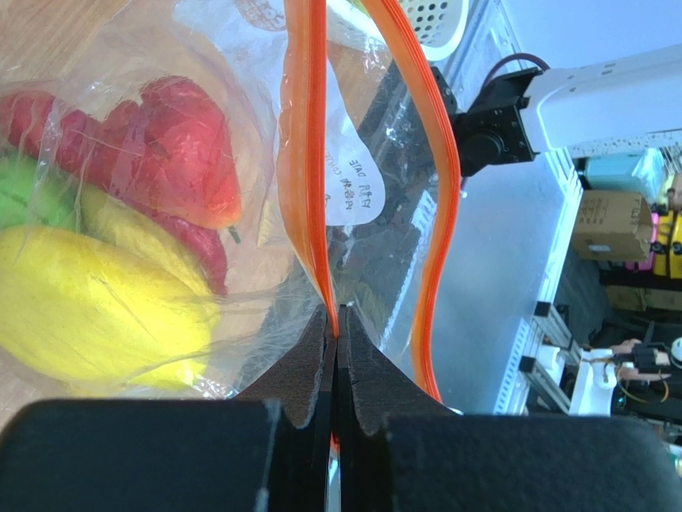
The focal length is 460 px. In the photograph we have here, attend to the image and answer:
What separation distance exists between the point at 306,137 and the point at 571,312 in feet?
11.938

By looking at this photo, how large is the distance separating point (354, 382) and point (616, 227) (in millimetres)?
3484

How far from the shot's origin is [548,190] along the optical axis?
862 millimetres

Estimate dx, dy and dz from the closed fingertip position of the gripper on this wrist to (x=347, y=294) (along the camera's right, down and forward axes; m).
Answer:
(0.008, 0.020, 0.327)

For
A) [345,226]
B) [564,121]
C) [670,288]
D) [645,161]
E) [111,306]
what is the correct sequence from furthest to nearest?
[670,288]
[645,161]
[345,226]
[564,121]
[111,306]

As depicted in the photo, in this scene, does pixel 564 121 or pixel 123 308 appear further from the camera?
pixel 564 121

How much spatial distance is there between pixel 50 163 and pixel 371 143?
12.75 inches

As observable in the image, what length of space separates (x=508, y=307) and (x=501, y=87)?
1.398ft

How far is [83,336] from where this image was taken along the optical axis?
211 mm

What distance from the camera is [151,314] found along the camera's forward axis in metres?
0.219

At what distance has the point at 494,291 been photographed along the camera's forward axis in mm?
724

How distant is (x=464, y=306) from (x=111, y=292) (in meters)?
0.531

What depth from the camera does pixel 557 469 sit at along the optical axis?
0.030 meters

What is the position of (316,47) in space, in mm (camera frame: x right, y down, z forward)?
(-6, -50, 111)

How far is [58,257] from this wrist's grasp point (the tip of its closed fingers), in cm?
13.7

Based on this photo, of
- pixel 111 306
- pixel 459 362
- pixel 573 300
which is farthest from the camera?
pixel 573 300

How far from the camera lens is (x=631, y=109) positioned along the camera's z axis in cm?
36.2

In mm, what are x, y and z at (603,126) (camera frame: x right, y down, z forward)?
(218, -108, 381)

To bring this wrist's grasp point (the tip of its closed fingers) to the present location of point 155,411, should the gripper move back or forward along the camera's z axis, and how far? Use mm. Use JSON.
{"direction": "back", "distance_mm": 116}

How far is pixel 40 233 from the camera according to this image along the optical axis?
0.680ft

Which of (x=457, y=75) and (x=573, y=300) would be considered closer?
(x=457, y=75)

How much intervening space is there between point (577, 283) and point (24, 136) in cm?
368.8

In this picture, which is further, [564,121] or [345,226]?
[345,226]

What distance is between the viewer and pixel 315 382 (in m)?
0.085

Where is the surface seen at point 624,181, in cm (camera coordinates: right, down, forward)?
(188.2, -49.3, 304.9)

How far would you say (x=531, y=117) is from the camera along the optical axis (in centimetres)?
40.7

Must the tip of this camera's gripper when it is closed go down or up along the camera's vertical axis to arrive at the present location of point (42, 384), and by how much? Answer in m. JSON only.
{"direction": "down", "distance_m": 0.058}
